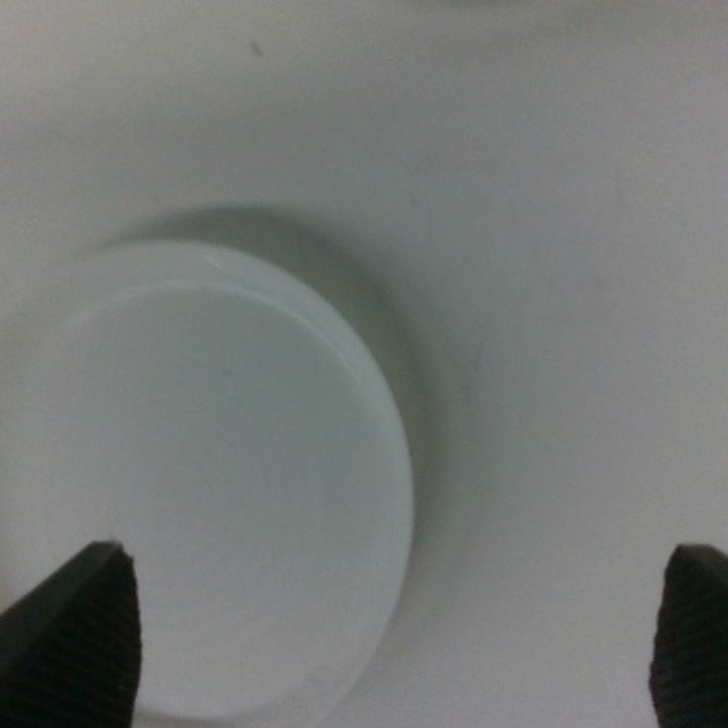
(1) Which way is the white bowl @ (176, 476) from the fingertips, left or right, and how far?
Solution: Left by 6.8 cm.
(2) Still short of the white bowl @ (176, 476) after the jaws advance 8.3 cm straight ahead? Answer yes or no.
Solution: Yes.
